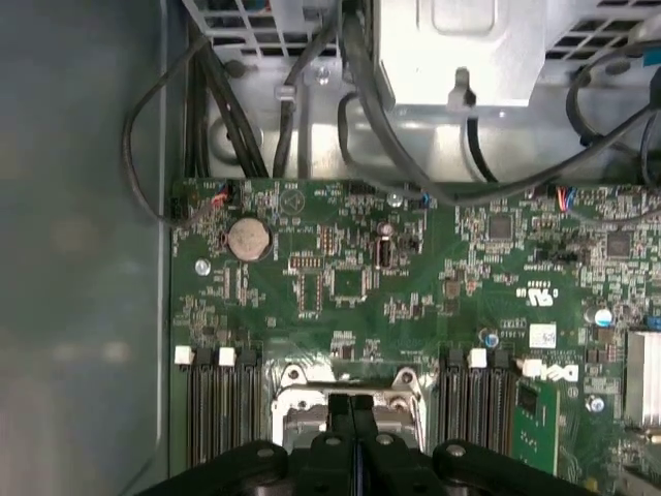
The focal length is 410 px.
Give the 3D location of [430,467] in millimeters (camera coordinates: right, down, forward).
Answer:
(25, 52, 98)

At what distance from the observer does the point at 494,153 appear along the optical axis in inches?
8.34

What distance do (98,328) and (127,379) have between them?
3.3 cm

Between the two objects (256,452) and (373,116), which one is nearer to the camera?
(256,452)

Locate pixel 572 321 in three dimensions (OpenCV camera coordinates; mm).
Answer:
(120, 34, 199)

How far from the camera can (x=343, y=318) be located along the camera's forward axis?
0.664ft

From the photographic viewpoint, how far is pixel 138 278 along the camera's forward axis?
0.178 m

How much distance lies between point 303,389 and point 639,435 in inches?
6.54

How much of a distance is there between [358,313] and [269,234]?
5.9cm

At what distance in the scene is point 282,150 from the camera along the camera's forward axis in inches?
8.39

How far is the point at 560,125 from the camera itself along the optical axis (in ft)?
0.695

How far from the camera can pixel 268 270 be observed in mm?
203

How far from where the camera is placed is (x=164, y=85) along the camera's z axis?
0.194m

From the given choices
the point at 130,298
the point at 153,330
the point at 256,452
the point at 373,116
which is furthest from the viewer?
the point at 153,330

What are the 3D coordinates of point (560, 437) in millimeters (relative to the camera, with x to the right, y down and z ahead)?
(115, 91, 201)

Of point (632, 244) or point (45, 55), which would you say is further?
point (632, 244)

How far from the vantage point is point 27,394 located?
0.114 metres

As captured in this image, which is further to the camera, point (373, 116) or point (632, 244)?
point (632, 244)

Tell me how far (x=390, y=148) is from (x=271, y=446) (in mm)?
103

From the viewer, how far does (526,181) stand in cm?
19.0

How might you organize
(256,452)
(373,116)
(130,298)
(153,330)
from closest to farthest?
(256,452) → (373,116) → (130,298) → (153,330)

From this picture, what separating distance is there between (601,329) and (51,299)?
22.8 centimetres

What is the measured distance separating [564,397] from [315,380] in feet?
0.404
